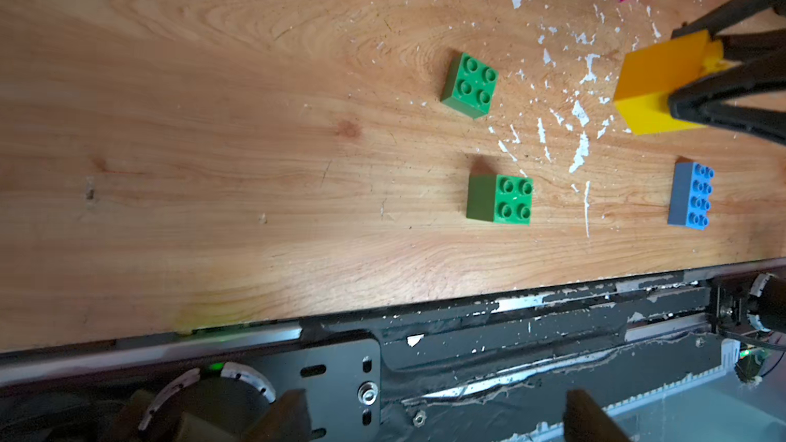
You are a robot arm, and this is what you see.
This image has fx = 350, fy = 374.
Q: From the camera's viewpoint, on which side of the green brick located at x=498, y=199 is the blue brick located at x=692, y=175 not located: right or left?
A. left
B. right
A: A
Q: Which vertical edge of the picture, right or left, is nearest to the blue brick located at x=692, y=175?
A. left
B. right
A: B
Q: Coming at the yellow brick located at x=668, y=65 from the side opposite the green brick located at x=498, y=199: is that the right or left in the camera image?
A. left
B. right
A: B
Q: With focus locked on the green brick located at x=498, y=199, does the blue brick located at x=692, y=175 sit behind the focus or in front of the focus?
A. behind the focus
B. in front of the focus
A: A
